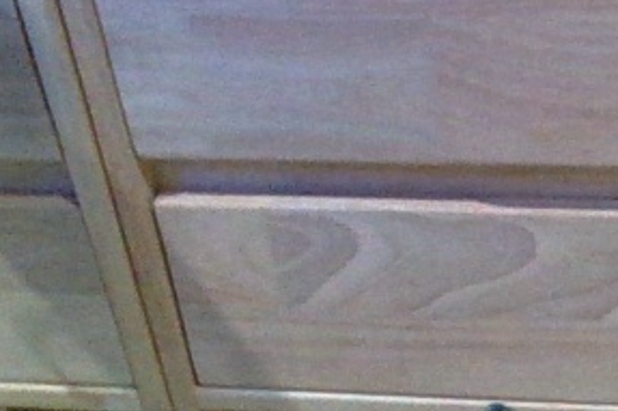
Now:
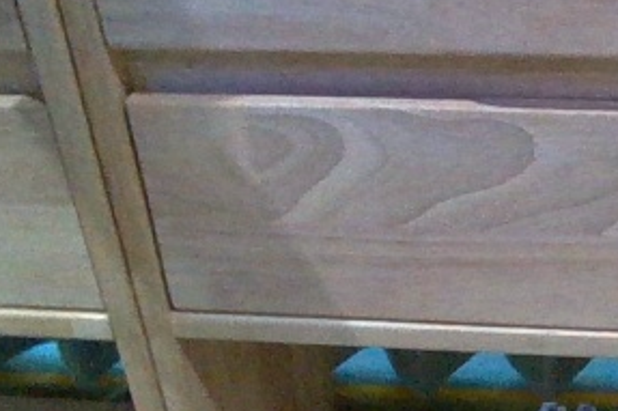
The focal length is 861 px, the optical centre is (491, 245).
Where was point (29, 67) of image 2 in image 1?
[63, 174]
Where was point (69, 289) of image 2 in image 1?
[101, 367]
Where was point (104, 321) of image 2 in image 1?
[134, 396]
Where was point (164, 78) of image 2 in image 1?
[191, 183]
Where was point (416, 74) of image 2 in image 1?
[425, 179]
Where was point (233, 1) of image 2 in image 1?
[254, 117]
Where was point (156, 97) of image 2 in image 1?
[182, 200]
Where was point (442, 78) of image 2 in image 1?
[449, 182]
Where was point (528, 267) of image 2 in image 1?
[532, 349]
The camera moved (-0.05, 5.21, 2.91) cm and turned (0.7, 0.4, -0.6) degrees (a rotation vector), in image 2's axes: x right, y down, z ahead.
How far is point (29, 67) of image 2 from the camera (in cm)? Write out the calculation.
In image 1: (63, 174)
Lens distortion: small
With the camera's turn undone = (63, 174) rotated by (-0.7, -0.4, 0.6) degrees = (57, 180)
Shift in y = 180 - 67 = 113 px
Pixels from centre = 180 - 245 = -65 px
Depth = (focal length * move down - pixels from centre * move ahead) / shift = (861 * 5.21 - (-65) * 2.91) / 113 = (4485.81 - (-189.15)) / 113 = 4674.96 / 113 = 41.4 cm
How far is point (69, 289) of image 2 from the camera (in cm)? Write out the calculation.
In image 1: (101, 367)
Lens distortion: small
With the camera's turn undone = (101, 367) rotated by (-0.7, -0.4, 0.6) degrees = (92, 374)
Shift in y = 374 - 289 = 85 px
Pixels from centre = 374 - 245 = 129 px
Depth = (focal length * move down - pixels from centre * move ahead) / shift = (861 * 5.21 - 129 * 2.91) / 85 = (4485.81 - 375.39) / 85 = 4110.42 / 85 = 48.4 cm
